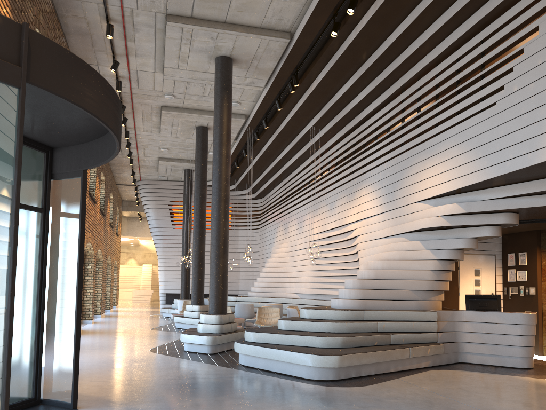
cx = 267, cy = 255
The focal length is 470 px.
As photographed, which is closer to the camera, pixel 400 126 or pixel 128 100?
pixel 400 126

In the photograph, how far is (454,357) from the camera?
320 inches

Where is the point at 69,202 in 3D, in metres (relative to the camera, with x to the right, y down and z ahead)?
(-2.11, -0.57, 5.00)

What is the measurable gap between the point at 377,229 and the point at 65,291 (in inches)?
274

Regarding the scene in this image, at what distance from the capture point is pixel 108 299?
71.3 ft

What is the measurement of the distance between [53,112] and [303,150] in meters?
11.0

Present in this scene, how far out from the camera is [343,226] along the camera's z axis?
39.7 feet

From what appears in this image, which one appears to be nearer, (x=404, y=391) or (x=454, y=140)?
(x=404, y=391)

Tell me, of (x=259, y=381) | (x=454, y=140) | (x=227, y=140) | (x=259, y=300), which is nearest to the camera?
(x=259, y=381)

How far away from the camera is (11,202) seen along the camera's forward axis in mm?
2669

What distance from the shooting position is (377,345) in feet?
24.3

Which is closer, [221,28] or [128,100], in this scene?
[221,28]

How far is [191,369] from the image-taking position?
23.4ft

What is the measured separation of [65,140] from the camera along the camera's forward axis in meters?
4.78

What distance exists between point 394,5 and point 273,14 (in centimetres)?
216

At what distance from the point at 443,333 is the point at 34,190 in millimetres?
6624

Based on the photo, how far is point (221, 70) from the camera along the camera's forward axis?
968cm

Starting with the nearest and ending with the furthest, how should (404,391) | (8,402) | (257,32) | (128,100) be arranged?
(8,402) < (404,391) < (257,32) < (128,100)

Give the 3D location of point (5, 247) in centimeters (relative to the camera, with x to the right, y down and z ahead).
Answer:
(-147, -5, 263)

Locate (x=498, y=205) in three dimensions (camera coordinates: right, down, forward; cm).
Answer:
(359, -78, 729)

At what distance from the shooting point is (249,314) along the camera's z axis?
1405 cm

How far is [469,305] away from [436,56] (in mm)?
4409

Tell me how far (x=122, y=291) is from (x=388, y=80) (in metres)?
33.2
